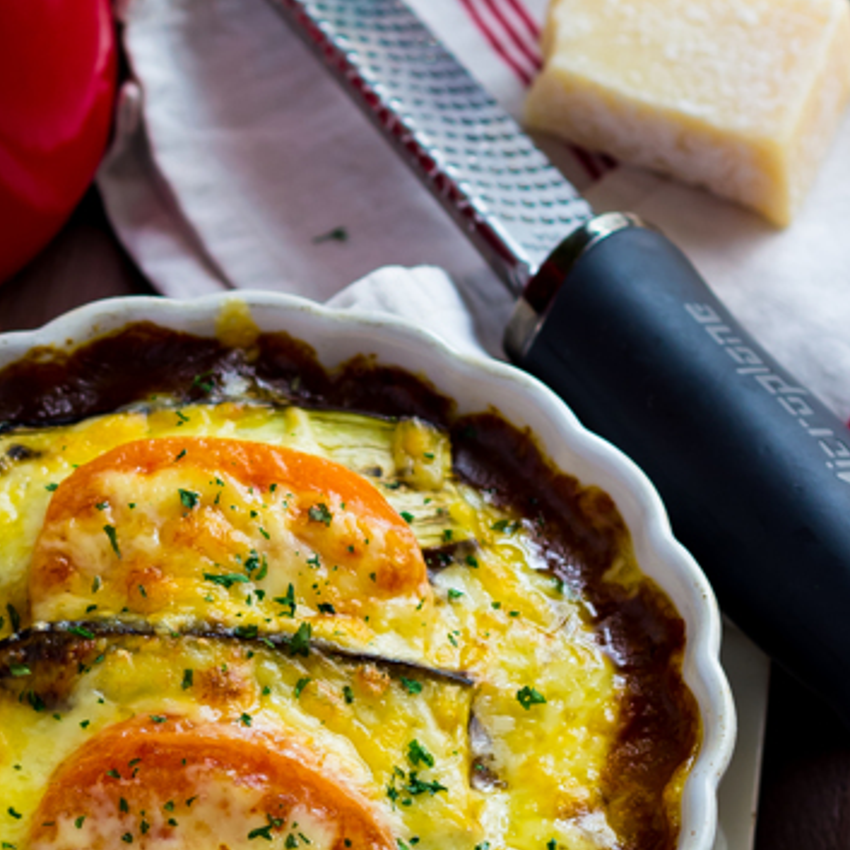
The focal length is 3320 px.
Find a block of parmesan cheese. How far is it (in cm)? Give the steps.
Position in the image: (697, 75)
Opposite edges: (545, 34), (841, 111)
Span in the image = sqrt((841 - 545)^2 + (111 - 34)^2) = 306 px
True span ≈ 6.5 cm
Depth = focal length * true span / span in the image = 3320 * 6.5 / 306 = 70.5 cm
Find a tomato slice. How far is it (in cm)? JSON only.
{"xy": [222, 819], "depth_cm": 54.9}
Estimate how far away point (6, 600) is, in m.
0.594
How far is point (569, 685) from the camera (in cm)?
58.3
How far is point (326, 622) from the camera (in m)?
0.580
